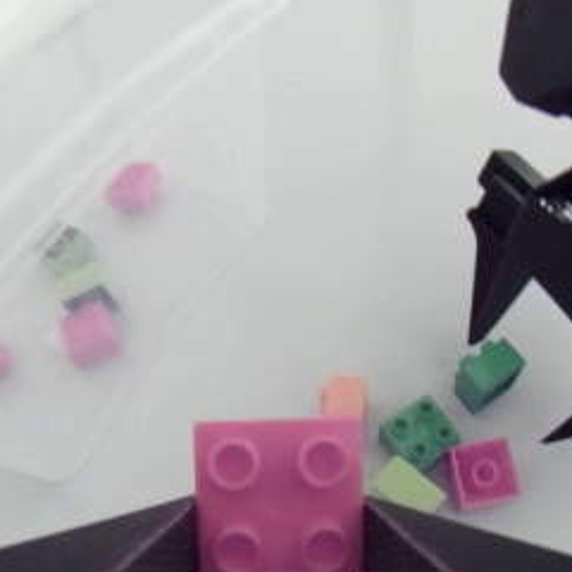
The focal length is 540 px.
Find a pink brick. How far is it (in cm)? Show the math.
Position in the image: (280, 465)
Endpoints: (196, 499), (361, 499)
Apparent size = 361 − 196 = 165 px
Physical size ≈ 3.1 cm
Depth = focal length × physical size ÷ apparent size = 540 × 3.1 ÷ 165 = 10.1 cm
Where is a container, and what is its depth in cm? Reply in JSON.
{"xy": [94, 75], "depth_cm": 33.3}
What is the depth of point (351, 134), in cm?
39.6
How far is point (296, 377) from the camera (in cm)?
30.9
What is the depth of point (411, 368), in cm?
30.3
